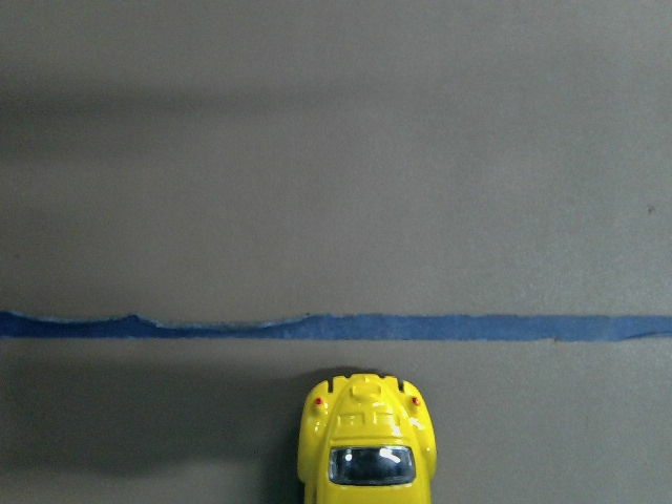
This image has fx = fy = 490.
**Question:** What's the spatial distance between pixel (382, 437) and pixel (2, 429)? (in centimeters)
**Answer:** 14.0cm

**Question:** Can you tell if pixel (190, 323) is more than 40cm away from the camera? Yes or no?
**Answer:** no

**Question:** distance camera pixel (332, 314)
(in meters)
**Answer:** 0.180m

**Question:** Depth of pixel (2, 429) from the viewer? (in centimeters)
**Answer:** 17.8cm

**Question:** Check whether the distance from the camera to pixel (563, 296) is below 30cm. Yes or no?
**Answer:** yes

